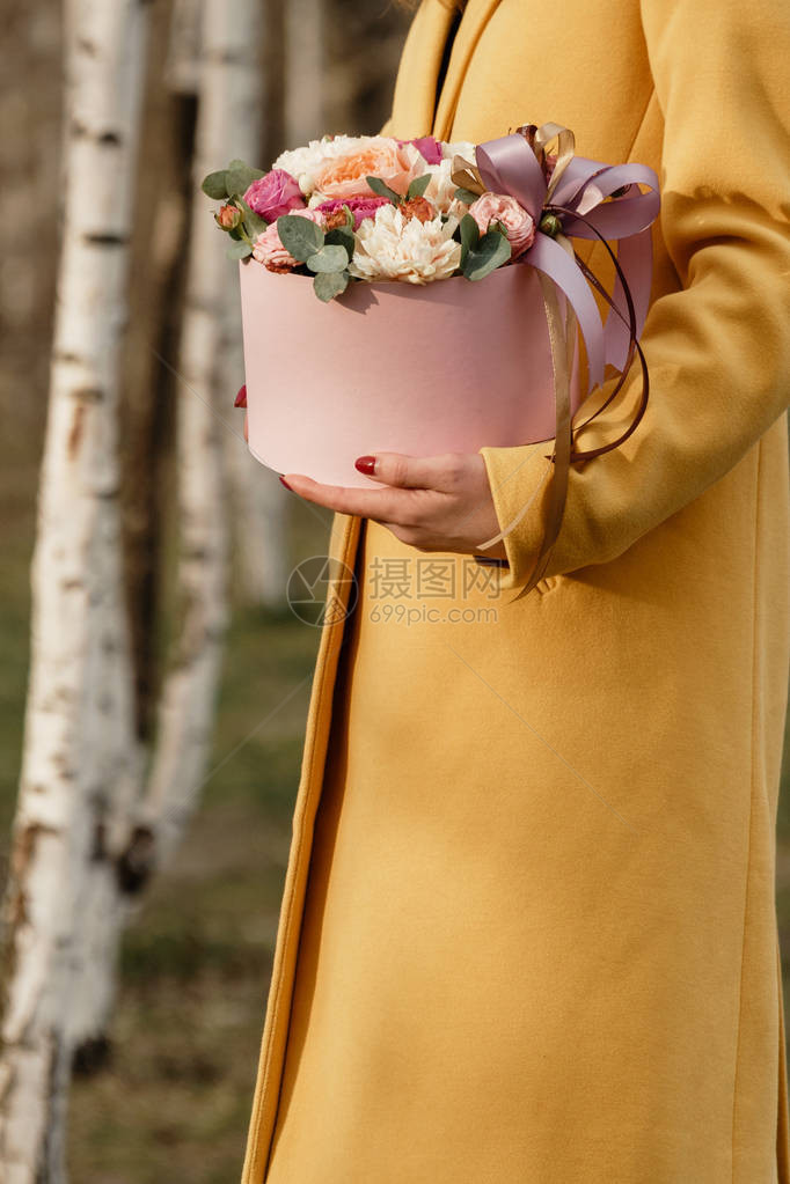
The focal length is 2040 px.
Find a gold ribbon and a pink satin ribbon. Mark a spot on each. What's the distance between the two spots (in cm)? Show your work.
Gold ribbon: pixel (561, 429), depth ≈ 122.1 cm
Pink satin ribbon: pixel (576, 280), depth ≈ 121.9 cm
Difference across the image ≈ 8.9 cm
Depth difference = 122.1 - 121.9 = 0.2 cm
Distance = √(difference across the image² + depth difference²) = √(8.9² + 0.2²) = 8.9 cm
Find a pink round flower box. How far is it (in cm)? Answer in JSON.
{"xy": [393, 368], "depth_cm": 126.1}
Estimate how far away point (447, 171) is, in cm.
125.9
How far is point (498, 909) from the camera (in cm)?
135.8
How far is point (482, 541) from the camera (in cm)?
124.4
